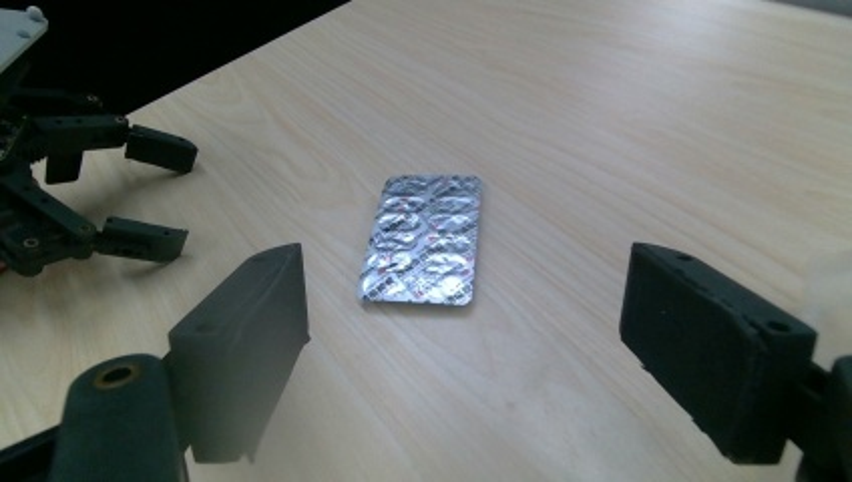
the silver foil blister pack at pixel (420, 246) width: 0.06 m
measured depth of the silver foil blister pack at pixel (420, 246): 0.23 m
